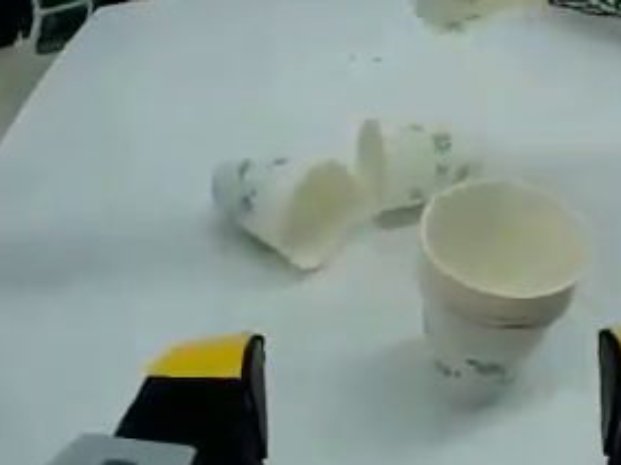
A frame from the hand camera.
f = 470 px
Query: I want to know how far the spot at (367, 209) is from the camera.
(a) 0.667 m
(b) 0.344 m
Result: b
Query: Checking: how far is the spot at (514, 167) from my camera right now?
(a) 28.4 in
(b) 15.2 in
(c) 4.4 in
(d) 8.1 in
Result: b
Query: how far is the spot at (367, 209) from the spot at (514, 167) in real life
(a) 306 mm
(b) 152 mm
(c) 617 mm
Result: b
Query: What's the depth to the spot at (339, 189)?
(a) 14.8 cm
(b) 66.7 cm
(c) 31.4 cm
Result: c
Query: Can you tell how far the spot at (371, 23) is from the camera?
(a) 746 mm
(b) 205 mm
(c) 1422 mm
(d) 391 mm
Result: a
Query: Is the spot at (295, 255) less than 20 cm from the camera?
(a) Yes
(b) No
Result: b
